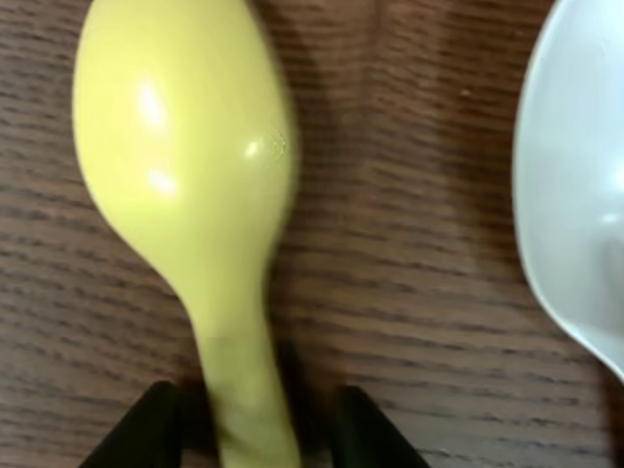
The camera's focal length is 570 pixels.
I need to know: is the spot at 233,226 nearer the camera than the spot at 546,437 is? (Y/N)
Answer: Y
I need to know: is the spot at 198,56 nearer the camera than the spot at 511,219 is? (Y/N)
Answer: Y
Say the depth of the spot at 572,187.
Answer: approx. 9 cm
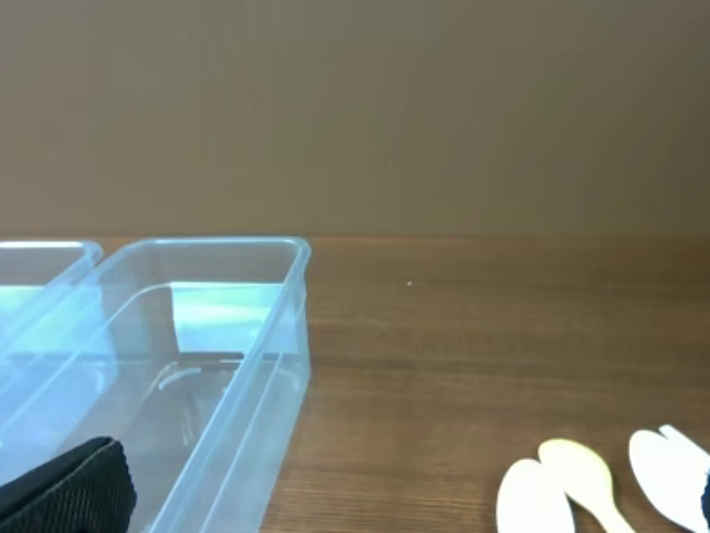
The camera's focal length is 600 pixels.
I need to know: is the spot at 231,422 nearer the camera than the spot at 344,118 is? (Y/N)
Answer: Y
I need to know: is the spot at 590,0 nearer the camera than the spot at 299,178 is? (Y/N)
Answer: Y
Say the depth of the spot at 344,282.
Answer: approx. 54 cm
